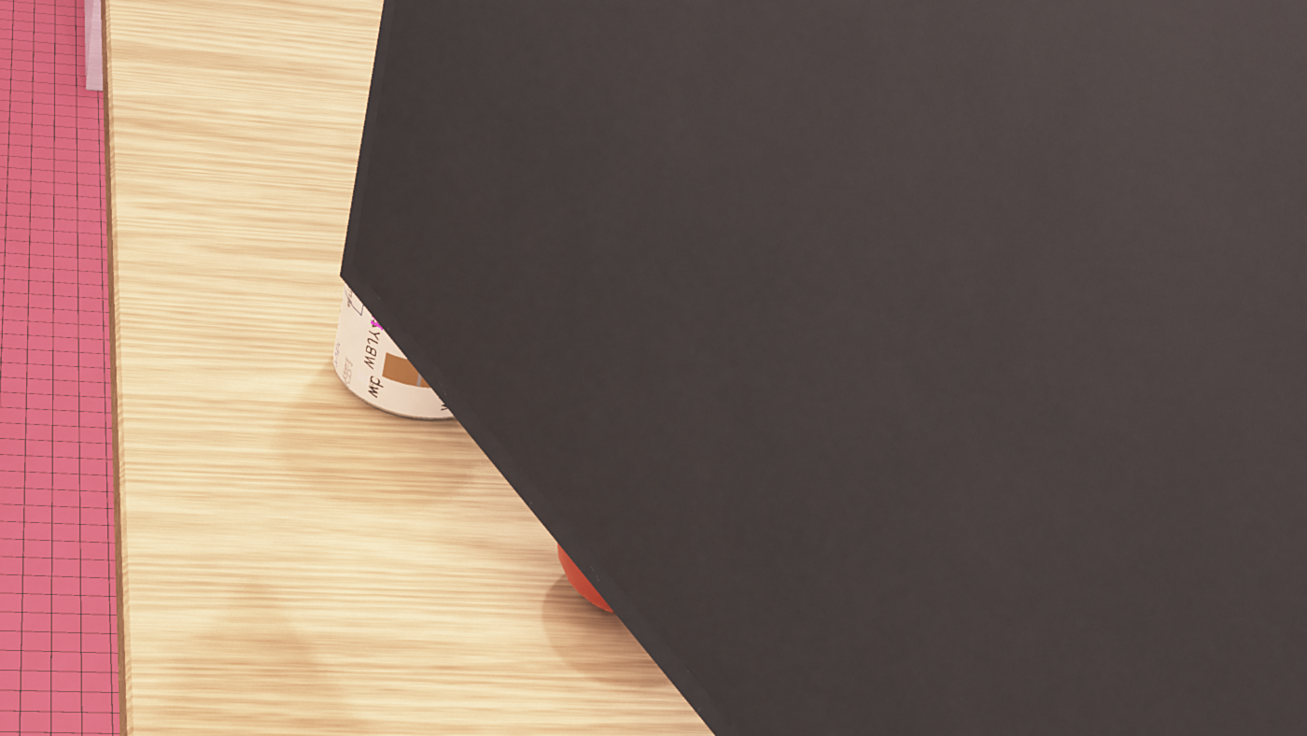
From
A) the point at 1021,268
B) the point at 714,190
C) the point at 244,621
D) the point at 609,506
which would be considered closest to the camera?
the point at 1021,268

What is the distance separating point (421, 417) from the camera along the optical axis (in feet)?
3.45

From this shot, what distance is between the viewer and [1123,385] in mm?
597

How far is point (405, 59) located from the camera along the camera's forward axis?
0.88 meters

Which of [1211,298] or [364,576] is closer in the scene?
[1211,298]

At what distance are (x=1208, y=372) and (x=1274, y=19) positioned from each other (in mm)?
84

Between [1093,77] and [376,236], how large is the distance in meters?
0.39

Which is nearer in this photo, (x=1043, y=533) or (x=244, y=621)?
(x=1043, y=533)

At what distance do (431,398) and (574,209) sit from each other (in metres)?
0.27

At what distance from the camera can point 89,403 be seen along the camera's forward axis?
2438 mm

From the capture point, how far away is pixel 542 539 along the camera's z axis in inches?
39.63

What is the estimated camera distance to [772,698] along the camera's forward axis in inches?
29.31

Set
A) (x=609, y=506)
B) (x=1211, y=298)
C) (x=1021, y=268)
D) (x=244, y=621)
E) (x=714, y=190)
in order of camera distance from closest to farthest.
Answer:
(x=1211, y=298)
(x=1021, y=268)
(x=714, y=190)
(x=609, y=506)
(x=244, y=621)

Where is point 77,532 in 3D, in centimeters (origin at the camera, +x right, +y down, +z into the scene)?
(-53.1, 15.2, 227.3)

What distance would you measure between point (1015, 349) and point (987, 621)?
7.7 centimetres

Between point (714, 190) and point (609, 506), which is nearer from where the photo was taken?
point (714, 190)

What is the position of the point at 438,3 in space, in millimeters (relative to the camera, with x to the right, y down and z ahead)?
(-74, -126, 851)

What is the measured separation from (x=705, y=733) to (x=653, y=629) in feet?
0.47

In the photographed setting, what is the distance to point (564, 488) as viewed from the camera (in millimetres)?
829

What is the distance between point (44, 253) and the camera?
2.64 meters

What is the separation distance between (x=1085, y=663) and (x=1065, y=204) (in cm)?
11.7

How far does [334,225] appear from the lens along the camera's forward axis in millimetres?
1173

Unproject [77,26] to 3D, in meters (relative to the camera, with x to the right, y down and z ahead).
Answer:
(-0.716, -0.424, 3.066)
